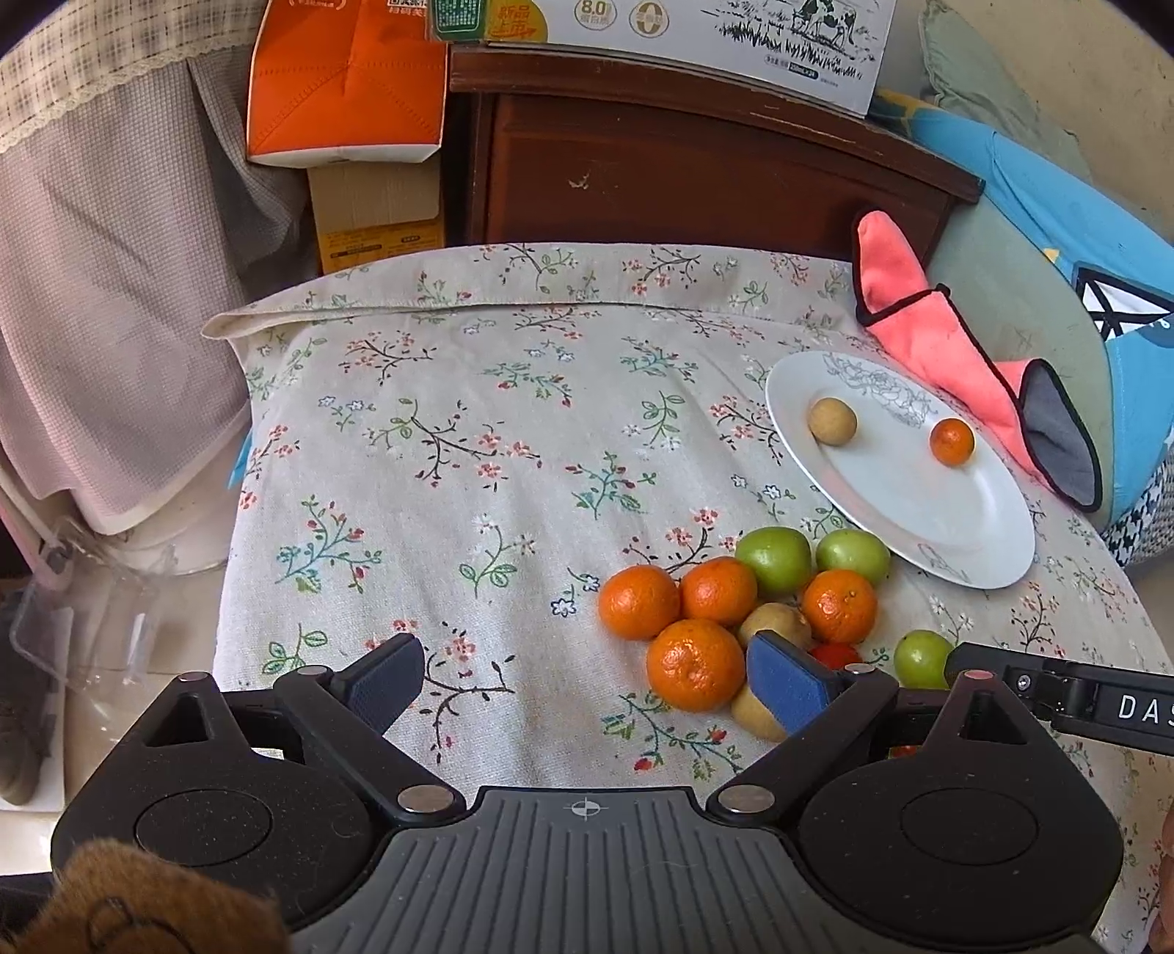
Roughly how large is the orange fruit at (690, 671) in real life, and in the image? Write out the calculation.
Physical size ≈ 3.2 cm
Opposite edges: (666, 702), (725, 629)
Size in pixels = √((725 − 666)² + (702 − 629)²) = 94 px
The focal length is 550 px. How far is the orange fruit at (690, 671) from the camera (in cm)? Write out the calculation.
Depth = focal length × physical size ÷ size in pixels = 550 × 3.2 ÷ 94 = 18.7 cm
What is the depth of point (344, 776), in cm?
6.6
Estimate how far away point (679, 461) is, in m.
0.271
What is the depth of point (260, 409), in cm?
33.1
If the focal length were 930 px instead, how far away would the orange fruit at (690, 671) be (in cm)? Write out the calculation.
Depth = focal length × physical size ÷ size in pixels = 930 × 3.2 ÷ 94 = 31.7 cm
